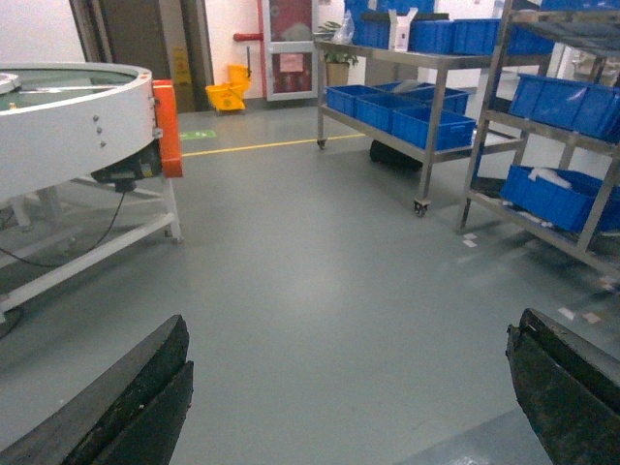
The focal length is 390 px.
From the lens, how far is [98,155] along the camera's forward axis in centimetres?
135.9

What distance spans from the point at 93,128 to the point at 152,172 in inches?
17.11

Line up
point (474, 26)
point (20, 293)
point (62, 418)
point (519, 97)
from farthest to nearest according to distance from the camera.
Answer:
point (474, 26), point (519, 97), point (20, 293), point (62, 418)

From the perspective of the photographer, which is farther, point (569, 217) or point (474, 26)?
point (474, 26)

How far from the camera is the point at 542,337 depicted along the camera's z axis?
0.089 m

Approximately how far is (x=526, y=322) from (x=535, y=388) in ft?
0.051

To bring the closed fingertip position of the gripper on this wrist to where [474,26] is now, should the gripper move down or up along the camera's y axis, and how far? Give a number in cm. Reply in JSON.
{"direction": "up", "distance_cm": 122.7}

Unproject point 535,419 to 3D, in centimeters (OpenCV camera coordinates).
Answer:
(5.1, 4.2, 9.2)

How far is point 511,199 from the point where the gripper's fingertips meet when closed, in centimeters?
212.8

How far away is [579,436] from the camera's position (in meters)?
0.077

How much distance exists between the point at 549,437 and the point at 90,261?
189.7 centimetres

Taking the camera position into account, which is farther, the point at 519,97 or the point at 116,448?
the point at 519,97

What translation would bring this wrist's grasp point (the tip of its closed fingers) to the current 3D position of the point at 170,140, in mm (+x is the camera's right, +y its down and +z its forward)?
(-672, -475, 1649)

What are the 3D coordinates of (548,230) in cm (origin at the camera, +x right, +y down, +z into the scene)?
(101.9, -5.3, 173.1)

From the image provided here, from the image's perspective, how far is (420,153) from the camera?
2.279m

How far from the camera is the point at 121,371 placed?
0.252ft

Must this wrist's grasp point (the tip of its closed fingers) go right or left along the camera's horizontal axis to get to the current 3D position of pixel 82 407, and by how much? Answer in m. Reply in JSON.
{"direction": "left", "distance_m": 0.051}

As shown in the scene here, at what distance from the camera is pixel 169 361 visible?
3.47 inches

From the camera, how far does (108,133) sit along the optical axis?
4.544 ft

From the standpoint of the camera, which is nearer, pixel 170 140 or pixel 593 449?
pixel 593 449

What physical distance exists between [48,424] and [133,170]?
185.1cm

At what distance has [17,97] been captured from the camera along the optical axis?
1489 millimetres

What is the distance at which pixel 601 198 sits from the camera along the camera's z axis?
146.7 cm

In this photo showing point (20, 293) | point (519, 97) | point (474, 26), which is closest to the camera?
point (20, 293)

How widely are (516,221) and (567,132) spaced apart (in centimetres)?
44.8

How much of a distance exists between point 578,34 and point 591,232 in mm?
865

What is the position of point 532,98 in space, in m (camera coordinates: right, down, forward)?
(0.949, -0.641, 1.735)
